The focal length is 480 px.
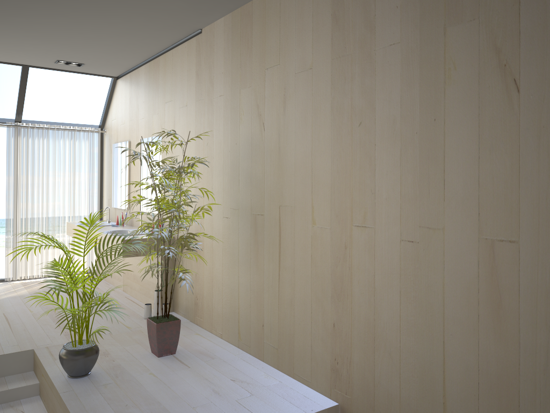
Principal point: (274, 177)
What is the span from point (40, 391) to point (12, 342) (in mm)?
647

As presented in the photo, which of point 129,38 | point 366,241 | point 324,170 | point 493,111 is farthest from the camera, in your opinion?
point 129,38

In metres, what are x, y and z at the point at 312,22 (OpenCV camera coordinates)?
(0.25, -1.02, 3.12)

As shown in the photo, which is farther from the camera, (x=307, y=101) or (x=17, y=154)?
(x=17, y=154)

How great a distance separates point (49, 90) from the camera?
51.6ft

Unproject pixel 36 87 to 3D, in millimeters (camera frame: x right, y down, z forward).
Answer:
(-7818, -2962, 15569)

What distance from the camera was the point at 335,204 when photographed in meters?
2.92

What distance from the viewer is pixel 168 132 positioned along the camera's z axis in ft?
11.4

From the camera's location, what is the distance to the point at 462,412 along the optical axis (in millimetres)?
2203

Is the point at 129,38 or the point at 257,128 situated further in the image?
the point at 129,38

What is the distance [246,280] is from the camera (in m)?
3.74

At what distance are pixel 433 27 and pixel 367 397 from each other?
2.03 metres

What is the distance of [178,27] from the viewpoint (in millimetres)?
4388

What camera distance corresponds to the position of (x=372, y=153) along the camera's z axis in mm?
2677

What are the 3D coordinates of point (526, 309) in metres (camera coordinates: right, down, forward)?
(1.04, 0.55, 1.97)

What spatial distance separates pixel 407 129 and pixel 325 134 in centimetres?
64

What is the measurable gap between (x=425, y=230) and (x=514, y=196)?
0.49 meters

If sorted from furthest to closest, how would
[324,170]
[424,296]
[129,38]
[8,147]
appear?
[8,147]
[129,38]
[324,170]
[424,296]

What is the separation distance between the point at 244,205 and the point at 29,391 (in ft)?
6.85

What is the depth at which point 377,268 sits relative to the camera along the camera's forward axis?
2.64m

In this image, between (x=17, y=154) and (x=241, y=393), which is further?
(x=17, y=154)

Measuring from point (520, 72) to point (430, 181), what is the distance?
0.64m

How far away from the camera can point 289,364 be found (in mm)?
3284
